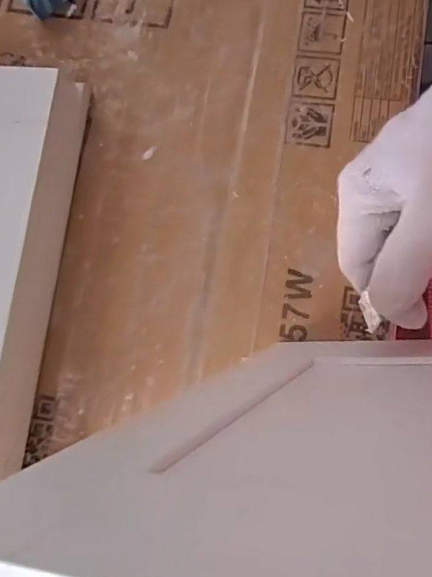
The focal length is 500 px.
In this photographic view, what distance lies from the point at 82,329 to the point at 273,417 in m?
0.183

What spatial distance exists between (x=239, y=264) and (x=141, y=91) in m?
0.148

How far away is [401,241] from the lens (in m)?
0.224

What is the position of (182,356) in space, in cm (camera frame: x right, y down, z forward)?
(-1.9, 4.0, 33.6)

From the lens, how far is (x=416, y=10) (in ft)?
1.069

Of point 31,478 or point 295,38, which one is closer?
point 31,478

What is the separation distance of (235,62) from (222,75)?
1.4 cm

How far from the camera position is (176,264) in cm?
34.5

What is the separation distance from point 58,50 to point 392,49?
24.9 cm

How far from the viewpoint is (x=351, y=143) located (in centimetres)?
32.8

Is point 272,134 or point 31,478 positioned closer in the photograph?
point 31,478

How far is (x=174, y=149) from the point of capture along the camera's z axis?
352 mm

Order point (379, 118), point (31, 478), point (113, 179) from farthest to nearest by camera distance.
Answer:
point (113, 179) → point (379, 118) → point (31, 478)

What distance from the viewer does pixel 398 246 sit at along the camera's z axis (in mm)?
226

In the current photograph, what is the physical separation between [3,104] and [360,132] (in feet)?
0.778

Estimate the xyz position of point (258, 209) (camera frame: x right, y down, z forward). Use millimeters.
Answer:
(30, -55, 337)

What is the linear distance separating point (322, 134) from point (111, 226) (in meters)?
0.159

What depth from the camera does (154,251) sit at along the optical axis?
34.9 cm

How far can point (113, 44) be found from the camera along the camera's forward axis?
369 millimetres

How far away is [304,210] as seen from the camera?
0.330 metres

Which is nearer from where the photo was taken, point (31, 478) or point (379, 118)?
point (31, 478)

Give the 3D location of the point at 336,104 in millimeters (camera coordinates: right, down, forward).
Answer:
(85, -130, 332)

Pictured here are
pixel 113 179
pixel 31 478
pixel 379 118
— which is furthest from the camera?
pixel 113 179
